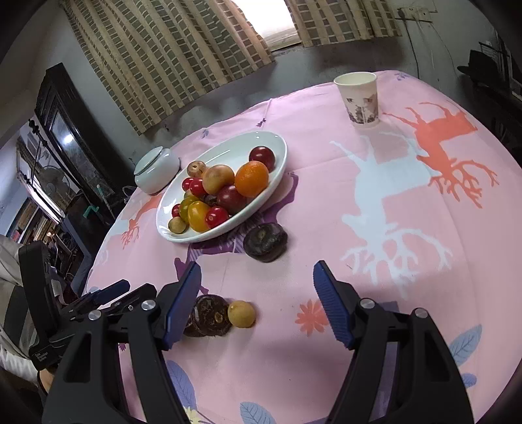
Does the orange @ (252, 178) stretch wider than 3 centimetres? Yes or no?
yes
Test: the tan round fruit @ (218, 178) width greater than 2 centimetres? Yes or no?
yes
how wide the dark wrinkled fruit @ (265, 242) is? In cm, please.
4.5
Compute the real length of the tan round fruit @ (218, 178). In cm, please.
4.4
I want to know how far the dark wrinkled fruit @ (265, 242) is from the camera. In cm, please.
20.2
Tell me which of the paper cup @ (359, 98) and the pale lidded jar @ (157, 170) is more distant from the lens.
pale lidded jar
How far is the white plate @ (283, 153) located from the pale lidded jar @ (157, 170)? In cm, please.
33.8
